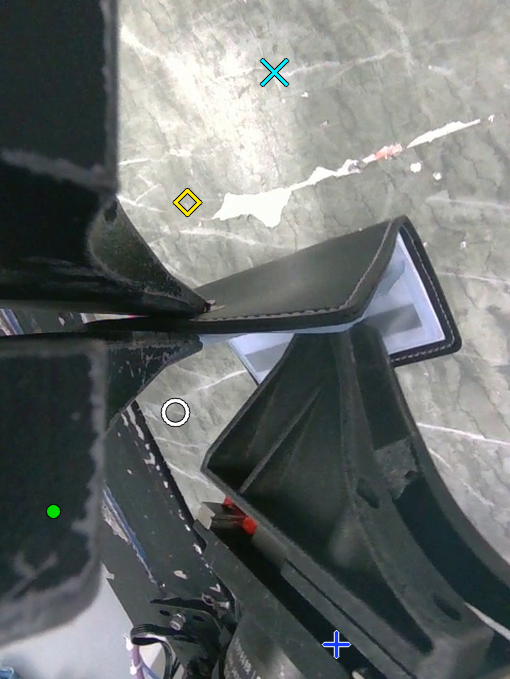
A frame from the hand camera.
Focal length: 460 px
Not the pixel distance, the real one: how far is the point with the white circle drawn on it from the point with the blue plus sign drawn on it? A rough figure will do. around 0.19 m
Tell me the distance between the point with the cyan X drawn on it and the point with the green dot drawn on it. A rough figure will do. around 0.19 m
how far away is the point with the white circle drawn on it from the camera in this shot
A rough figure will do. around 0.29 m
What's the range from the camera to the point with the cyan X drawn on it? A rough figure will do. around 0.18 m
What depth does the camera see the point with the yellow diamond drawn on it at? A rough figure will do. around 0.22 m
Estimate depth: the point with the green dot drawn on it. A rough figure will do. around 0.03 m
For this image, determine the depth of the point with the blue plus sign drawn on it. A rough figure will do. around 0.12 m
